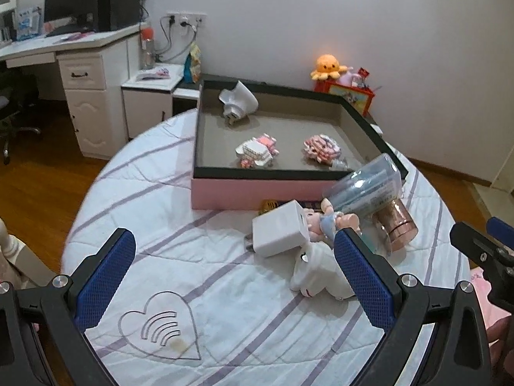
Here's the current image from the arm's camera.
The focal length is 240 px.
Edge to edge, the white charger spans 0.053 m.
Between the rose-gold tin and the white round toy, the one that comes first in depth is the white round toy.
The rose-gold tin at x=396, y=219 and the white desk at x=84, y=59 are 1.259 m apart.
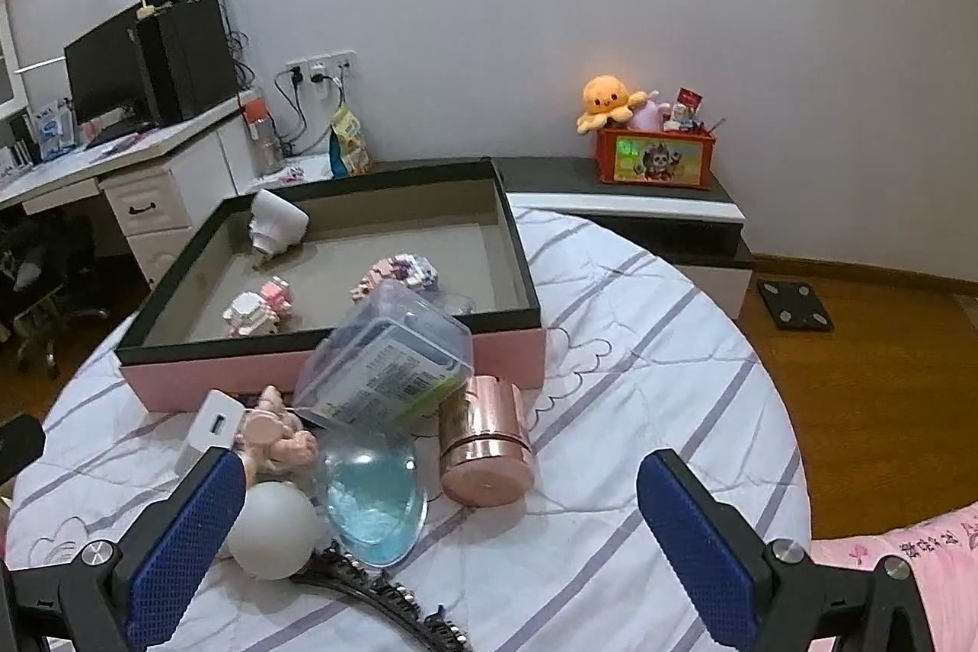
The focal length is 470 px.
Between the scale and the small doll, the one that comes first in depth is the small doll.
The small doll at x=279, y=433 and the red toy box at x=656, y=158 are 1.234 m apart.
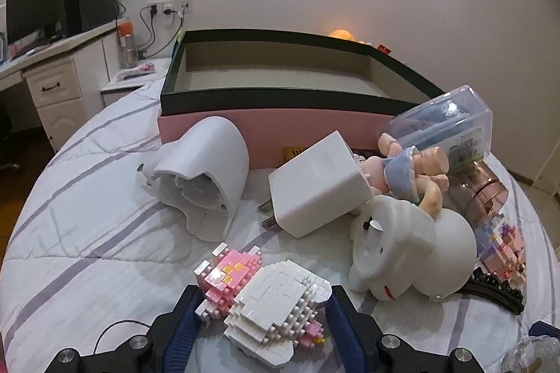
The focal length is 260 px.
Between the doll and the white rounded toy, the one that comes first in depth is the white rounded toy.
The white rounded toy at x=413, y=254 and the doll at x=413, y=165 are 0.049 m apart.
